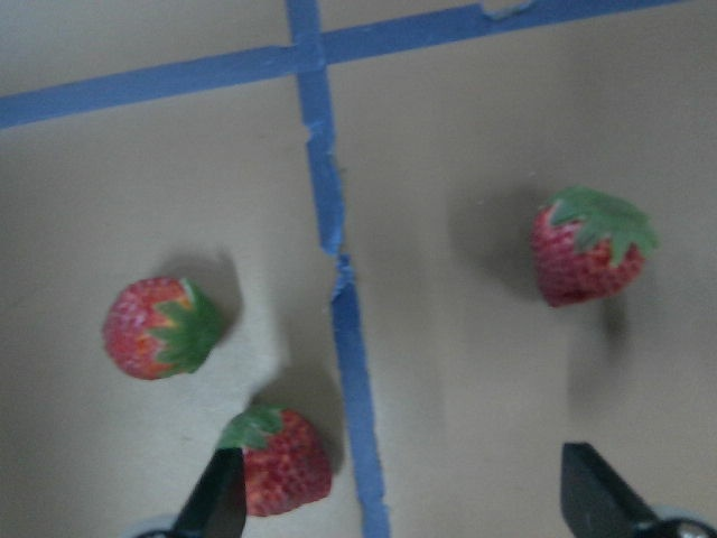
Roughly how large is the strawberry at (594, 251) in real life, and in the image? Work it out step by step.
True size ≈ 3.1 cm
Edge pixels: (582, 187), (604, 296)
Apparent size = √((604 - 582)² + (296 - 187)²) = 111 px
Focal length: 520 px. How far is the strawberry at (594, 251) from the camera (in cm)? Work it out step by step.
Distance = focal length · true size / apparent size = 520 · 3.1 / 111 = 14.5 cm
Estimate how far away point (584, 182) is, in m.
0.161
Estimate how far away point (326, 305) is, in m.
0.169
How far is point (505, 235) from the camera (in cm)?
16.4
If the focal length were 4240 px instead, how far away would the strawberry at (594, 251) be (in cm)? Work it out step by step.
Distance = focal length · true size / apparent size = 4240 · 3.1 / 111 = 118.4 cm
